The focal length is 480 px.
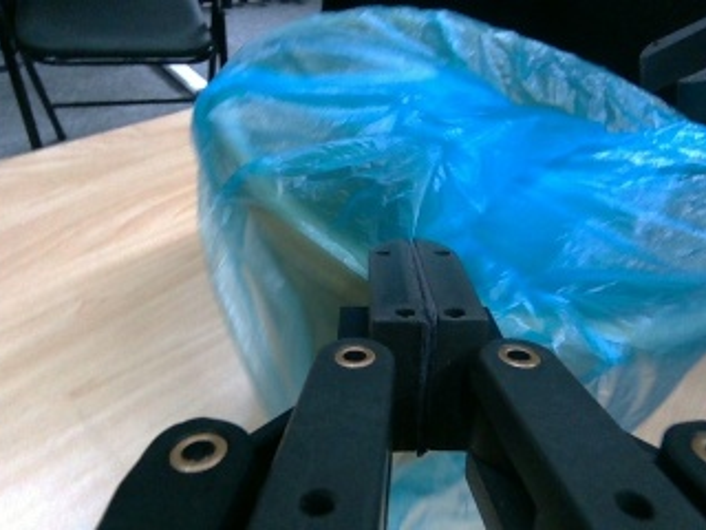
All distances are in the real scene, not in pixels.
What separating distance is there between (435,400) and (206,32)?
1.18 metres

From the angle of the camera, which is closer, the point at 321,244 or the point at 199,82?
the point at 321,244

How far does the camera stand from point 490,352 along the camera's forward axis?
7.3 cm

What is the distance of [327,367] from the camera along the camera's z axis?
0.230 feet

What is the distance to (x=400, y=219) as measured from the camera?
14.3 cm

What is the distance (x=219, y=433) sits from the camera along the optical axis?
60 millimetres

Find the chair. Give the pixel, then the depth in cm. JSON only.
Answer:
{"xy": [104, 34], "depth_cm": 98.0}

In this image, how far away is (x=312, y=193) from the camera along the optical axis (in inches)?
5.78

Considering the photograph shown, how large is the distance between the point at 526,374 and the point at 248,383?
269mm

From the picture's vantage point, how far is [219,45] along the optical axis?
1074mm

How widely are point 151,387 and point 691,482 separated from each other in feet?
0.99

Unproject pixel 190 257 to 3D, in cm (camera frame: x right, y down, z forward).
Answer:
(-12.8, -0.6, 38.0)

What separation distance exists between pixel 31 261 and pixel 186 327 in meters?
0.13

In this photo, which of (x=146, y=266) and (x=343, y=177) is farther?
(x=146, y=266)

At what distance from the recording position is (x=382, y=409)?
0.202 feet

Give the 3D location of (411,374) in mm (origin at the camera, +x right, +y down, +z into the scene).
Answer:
(10, 18, 81)

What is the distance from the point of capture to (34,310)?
0.33m

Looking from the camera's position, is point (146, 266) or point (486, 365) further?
point (146, 266)
